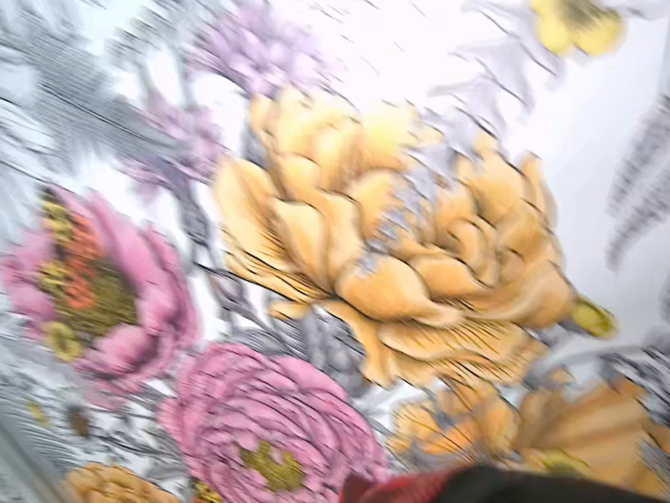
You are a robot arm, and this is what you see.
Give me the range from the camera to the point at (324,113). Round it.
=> About 40 cm.
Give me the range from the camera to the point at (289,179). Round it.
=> About 43 cm.
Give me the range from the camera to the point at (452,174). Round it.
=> About 37 cm.
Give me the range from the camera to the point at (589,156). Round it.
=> About 33 cm.
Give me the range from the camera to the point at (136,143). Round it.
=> About 48 cm.
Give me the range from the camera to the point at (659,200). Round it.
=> About 32 cm.
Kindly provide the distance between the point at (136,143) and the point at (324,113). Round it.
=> About 21 cm.
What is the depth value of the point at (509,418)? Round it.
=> About 44 cm.
